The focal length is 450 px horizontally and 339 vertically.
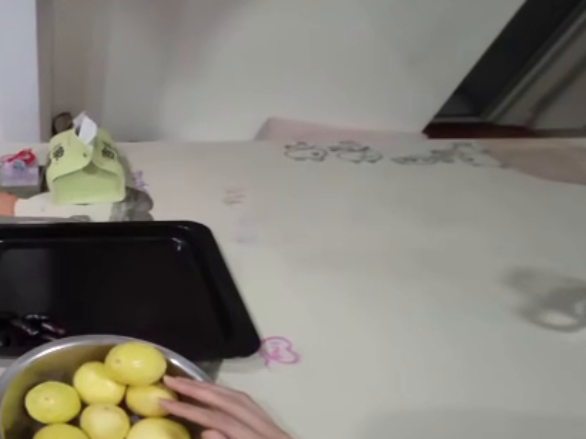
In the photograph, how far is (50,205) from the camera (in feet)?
2.22

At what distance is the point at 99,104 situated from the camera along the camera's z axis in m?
1.33

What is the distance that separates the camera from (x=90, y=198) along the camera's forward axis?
70.4cm

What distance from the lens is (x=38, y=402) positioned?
31.6 cm

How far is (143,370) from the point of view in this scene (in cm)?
36.4

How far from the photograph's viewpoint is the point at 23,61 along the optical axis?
0.91 metres

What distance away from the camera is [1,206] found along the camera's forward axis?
64.5 centimetres

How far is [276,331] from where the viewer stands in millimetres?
557
